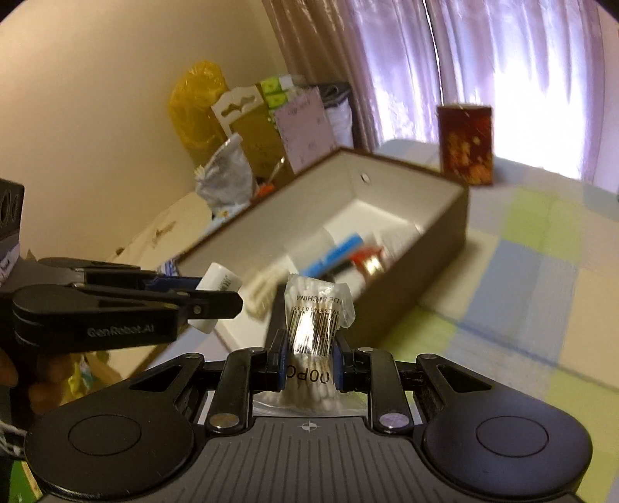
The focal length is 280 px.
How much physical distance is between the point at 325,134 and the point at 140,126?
1.020 m

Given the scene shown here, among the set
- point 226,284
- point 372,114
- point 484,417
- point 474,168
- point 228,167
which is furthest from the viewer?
point 372,114

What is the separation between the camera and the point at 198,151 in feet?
4.834

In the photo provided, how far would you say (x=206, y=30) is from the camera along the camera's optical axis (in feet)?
4.044

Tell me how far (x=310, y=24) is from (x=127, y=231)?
1.661m

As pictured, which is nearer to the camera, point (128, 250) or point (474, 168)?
point (474, 168)

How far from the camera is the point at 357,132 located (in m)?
1.609

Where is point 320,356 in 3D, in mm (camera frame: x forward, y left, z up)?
(124, -6, -39)

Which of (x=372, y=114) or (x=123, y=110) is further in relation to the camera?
(x=372, y=114)

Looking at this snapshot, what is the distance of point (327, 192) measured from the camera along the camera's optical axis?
0.503 meters

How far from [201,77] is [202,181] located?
2.301 ft

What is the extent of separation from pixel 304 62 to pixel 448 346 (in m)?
1.933

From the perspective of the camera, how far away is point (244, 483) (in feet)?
0.127

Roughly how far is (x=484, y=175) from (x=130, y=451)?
1.947 ft

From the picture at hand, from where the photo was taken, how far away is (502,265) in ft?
1.152

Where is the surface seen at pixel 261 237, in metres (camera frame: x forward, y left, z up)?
(0.458, 0.074, 0.048)

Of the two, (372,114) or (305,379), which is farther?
(372,114)

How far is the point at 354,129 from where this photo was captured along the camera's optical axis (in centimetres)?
160.1

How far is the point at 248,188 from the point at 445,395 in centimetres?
122.1

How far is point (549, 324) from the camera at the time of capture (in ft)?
0.874

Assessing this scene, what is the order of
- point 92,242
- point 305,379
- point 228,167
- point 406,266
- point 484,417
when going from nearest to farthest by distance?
point 484,417 → point 305,379 → point 406,266 → point 228,167 → point 92,242

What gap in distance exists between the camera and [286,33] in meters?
1.416

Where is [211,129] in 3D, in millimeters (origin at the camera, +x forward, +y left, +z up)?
(1338, 509, 724)
